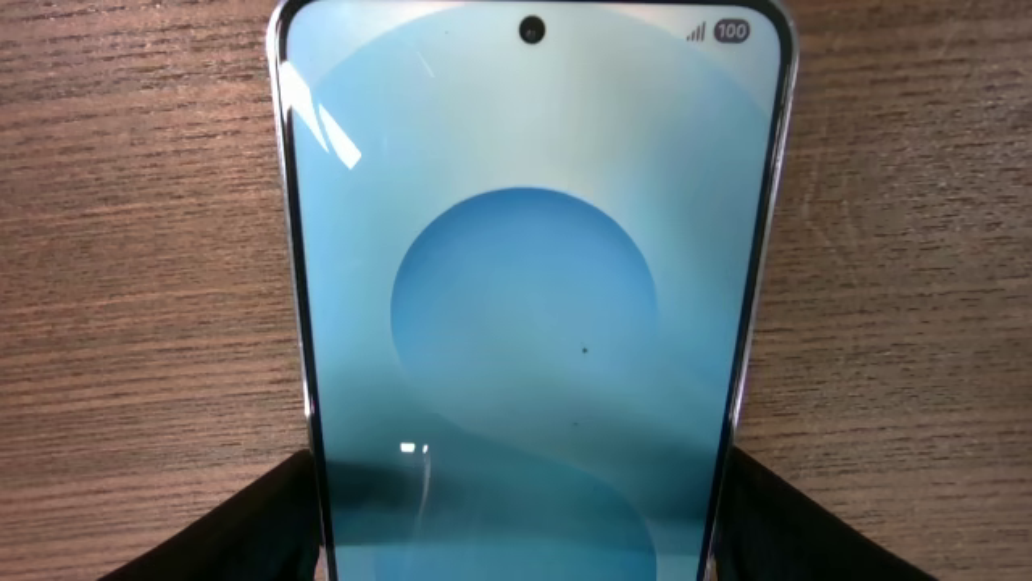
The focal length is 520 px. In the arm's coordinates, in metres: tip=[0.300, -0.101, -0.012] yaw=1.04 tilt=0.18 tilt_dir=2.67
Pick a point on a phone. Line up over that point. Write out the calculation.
Phone: pixel (532, 144)
Where the gripper would land: (511, 476)
Error right in the picture ≈ 0.003 m
Error up in the picture ≈ 0.058 m
Picture right, in the arm's axes = (cos(yaw), sin(yaw)) = (cos(1.04), sin(1.04)) = (0.506, 0.862)
Picture up, in the arm's axes = (-sin(yaw), cos(yaw)) = (-0.862, 0.506)
Move = error right · picture right + error up · picture up = 0.003 · (0.506, 0.862) + 0.058 · (-0.862, 0.506) = (-0.048, 0.032) m
New position = tip + move = (0.300, -0.101) + (-0.048, 0.032) = (0.252, -0.069) m
Distance to move = √((-0.048)² + 0.032²) = 0.058 m
Lined up already (within 0.02 m)? 0.058 ≥ 0.02, so no
